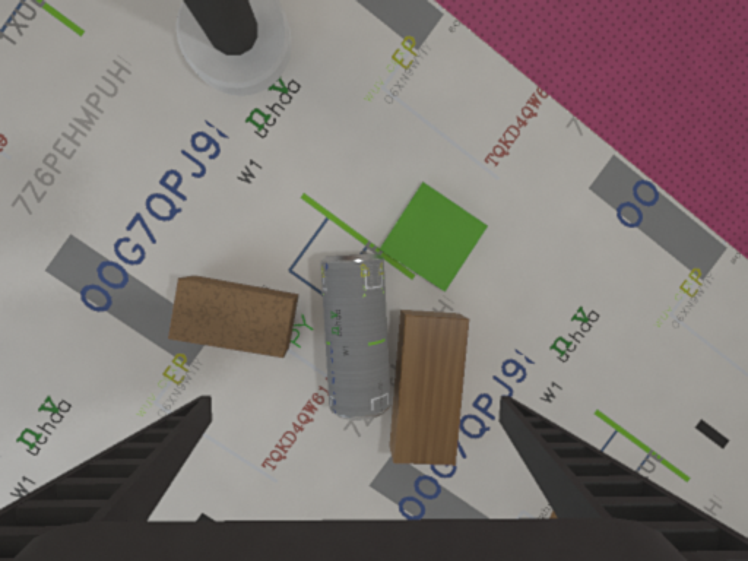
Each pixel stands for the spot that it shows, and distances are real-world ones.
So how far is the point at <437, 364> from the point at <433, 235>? 11.3 cm
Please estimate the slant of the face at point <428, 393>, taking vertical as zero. 90 deg
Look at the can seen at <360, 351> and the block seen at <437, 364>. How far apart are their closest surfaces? 0.6 cm
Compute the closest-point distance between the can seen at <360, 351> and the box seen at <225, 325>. 2.2 cm
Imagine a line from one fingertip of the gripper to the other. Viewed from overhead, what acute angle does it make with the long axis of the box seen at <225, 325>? 10 deg
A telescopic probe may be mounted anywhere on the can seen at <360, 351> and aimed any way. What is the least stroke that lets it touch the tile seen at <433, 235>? 0.9 cm
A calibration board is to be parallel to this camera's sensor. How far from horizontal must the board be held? 6 deg
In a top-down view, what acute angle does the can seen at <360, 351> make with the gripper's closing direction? 86 deg
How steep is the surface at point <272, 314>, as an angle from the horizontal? 0 deg
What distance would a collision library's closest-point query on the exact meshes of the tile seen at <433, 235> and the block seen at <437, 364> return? 1.9 cm
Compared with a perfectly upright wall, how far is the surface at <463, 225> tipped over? 90 deg
